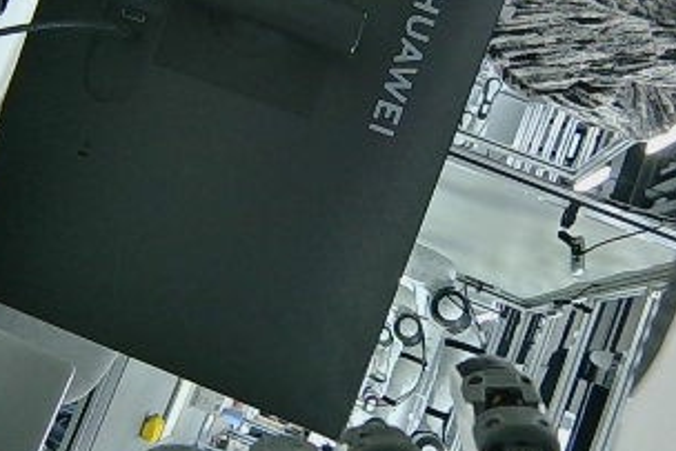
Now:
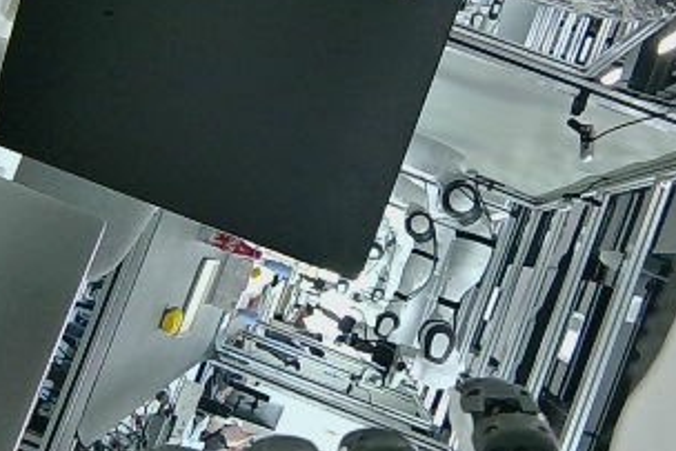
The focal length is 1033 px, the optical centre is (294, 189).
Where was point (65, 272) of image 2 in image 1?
[31, 416]
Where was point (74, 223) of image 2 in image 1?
[40, 366]
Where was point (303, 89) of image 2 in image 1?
[284, 238]
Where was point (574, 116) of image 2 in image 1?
[565, 228]
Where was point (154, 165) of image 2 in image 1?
[126, 313]
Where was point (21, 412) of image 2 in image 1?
out of view
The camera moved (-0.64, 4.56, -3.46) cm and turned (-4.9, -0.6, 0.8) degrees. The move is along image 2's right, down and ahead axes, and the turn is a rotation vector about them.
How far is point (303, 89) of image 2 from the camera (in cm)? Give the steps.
Same point in image 1: (284, 238)
Lens distortion: small
With the camera's turn undone = (284, 238) rotated by (4.9, 0.6, -0.8) degrees = (295, 150)
Shift in y = 150 - 89 = 61 px
Pixels from centre = 150 - 189 = -39 px
Depth = (focal length × move down - pixels from centre × move ahead) / shift = (1033 × 4.56 - (-39) × (-3.46)) / 61 = (4710.48 - 134.94) / 61 = 4575.54 / 61 = 75.0 cm
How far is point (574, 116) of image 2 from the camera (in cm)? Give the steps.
Same point in image 1: (565, 228)
Lens distortion: small
With the camera's turn undone = (565, 228) rotated by (4.9, 0.6, -0.8) degrees = (577, 136)
Shift in y = 136 - 116 = 20 px
Pixels from centre = 136 - 189 = -53 px
Depth = (focal length × move down - pixels from centre × move ahead) / shift = (1033 × 4.56 - (-53) × (-3.46)) / 20 = (4710.48 - 183.38) / 20 = 4527.1 / 20 = 226.4 cm
